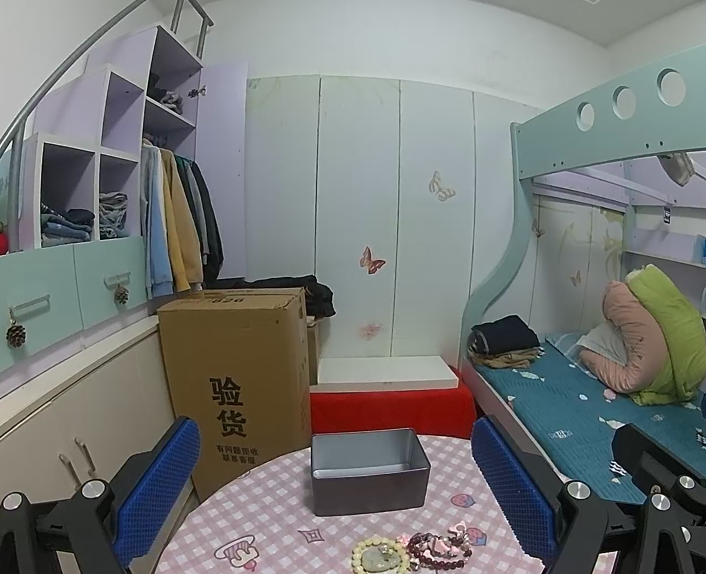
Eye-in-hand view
> which one is more distant the surface at (243,565) or the surface at (560,226)
A. the surface at (560,226)
B. the surface at (243,565)
A
> which one is more distant the surface at (536,412) or the surface at (359,410)
A. the surface at (536,412)
B. the surface at (359,410)
B
> which one is more distant the surface at (377,505) or the surface at (451,94)
A. the surface at (377,505)
B. the surface at (451,94)
B
> What's the distance from my viewpoint to the surface at (484,76)?
A. 51 cm
B. 89 cm
C. 155 cm
D. 271 cm
C
> Please estimate how far the surface at (536,412) lies from the surface at (359,410).
A. 51 cm
B. 75 cm
B
